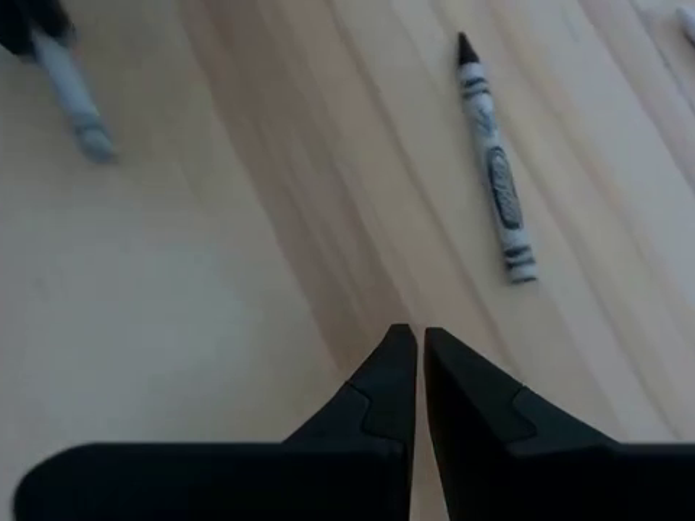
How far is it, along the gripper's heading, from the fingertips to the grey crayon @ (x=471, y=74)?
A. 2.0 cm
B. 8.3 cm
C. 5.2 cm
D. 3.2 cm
B. 8.3 cm
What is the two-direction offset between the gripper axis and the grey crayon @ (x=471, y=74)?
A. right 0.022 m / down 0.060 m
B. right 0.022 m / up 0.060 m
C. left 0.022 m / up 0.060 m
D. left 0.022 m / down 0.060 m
B. right 0.022 m / up 0.060 m
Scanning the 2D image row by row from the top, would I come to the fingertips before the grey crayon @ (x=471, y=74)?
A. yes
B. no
B. no
